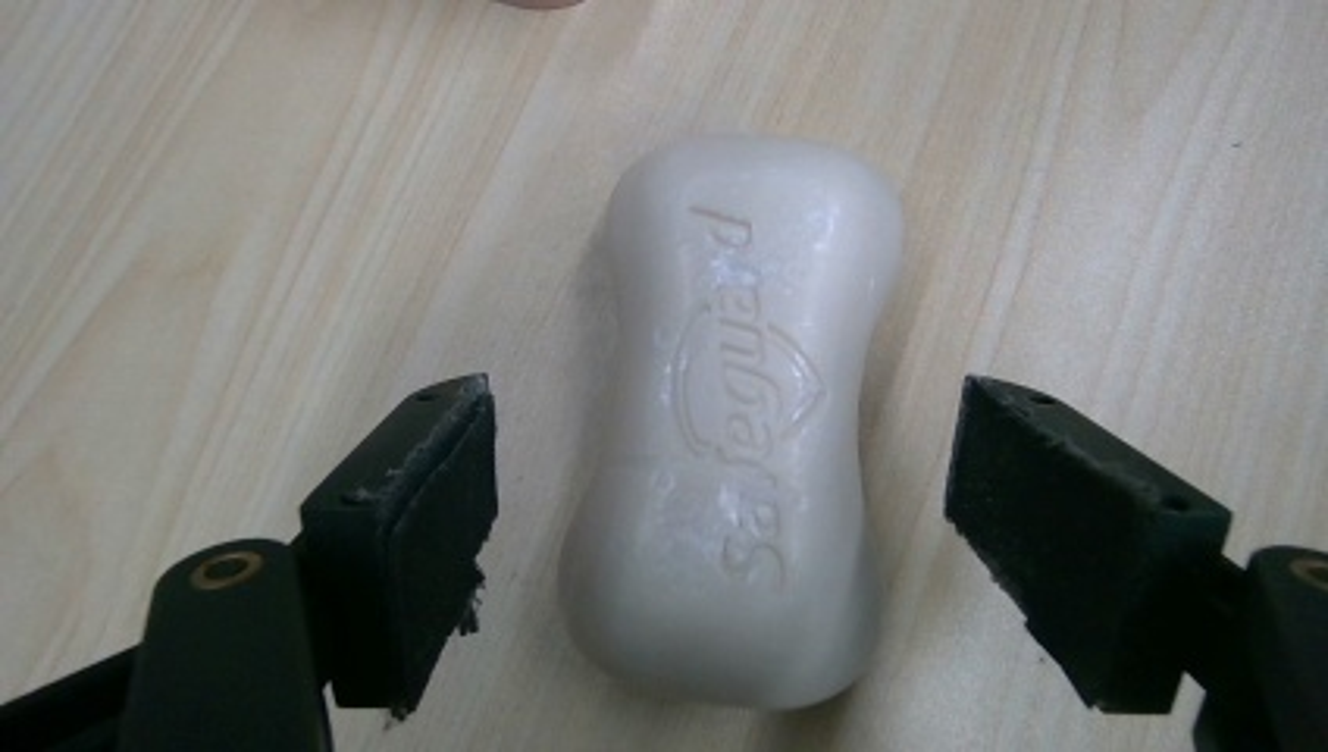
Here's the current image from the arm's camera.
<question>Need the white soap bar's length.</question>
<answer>roughly 8.9 centimetres</answer>
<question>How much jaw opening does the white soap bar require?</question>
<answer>roughly 4.0 centimetres</answer>
